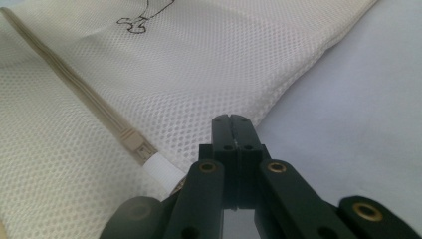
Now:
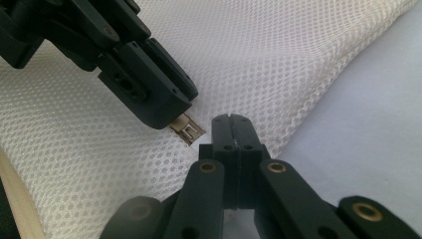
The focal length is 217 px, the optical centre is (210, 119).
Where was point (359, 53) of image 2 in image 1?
[299, 82]
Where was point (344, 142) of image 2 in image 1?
hidden
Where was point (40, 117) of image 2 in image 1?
[18, 153]
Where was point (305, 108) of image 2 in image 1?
hidden
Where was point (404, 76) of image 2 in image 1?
[333, 101]
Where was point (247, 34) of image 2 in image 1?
[205, 69]
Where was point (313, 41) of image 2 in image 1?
[259, 73]
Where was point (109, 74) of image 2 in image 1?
moved
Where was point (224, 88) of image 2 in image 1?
[181, 119]
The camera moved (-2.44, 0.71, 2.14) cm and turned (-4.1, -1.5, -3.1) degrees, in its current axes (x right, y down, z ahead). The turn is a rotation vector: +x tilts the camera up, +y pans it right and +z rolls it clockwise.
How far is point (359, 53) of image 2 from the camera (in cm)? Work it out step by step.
Match in image 1: (299, 82)
Lens distortion: small
With the camera's turn undone = (299, 82) rotated by (4.1, 1.5, 3.1) degrees = (309, 70)
Parallax in x = 309 - 359 = -50 px
Pixels from centre = 309 - 210 = 99 px
Depth = (focal length * move right - pixels from centre * move ahead) / parallax = (217 * (-2.44) - 99 * 2.14) / (-50) = (-529.48 - 211.86) / (-50) = -741.34 / (-50) = 14.8 cm
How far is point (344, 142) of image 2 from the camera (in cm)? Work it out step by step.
Match in image 1: hidden, so can't triangulate
Estimated depth ~ 11.3 cm
